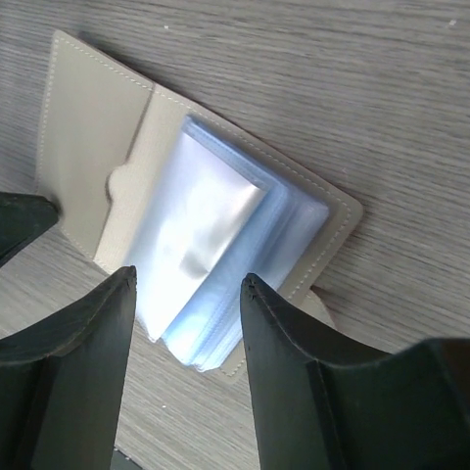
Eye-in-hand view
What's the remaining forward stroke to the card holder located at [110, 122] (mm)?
About 78 millimetres.
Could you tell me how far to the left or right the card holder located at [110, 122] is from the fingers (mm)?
Left: 38 millimetres.
